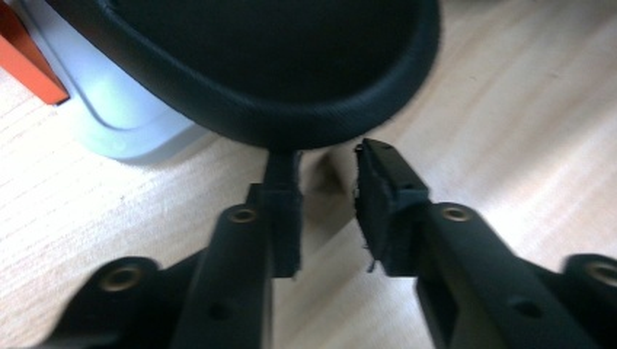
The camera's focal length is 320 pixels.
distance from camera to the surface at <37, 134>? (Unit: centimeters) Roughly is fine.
approximately 12 centimeters
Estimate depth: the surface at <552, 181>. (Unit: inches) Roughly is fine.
approximately 5 inches
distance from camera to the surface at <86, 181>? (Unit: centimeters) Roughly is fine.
approximately 12 centimeters
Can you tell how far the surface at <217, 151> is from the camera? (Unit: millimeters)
approximately 119 millimeters
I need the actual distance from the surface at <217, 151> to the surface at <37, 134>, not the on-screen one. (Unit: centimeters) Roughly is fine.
approximately 7 centimeters
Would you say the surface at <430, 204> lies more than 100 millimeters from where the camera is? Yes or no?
no
